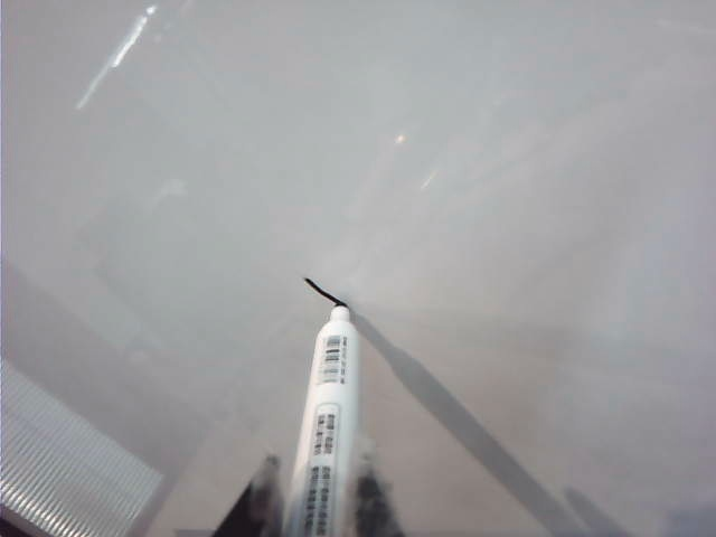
- In terms of distance to the camera, which is greater: the spot at x=592, y=487 or the spot at x=591, y=366?
= spot at x=592, y=487
- I'm wondering how far the spot at x=385, y=346 is from the spot at x=375, y=344. Report lengths in cm. Leave out the unit.
= 0.4
- Is the spot at x=670, y=510 nearer than 9.1 centimeters to the camera or not? (yes/no)
= no
- What is the Euclidean distance between the spot at x=689, y=496 and the spot at x=591, y=366? Report lengths in cm. Leave out the unit.
= 7.5
- depth from camera for the spot at x=414, y=394
Report lengths in cm. Leave out the unit.
= 21.1
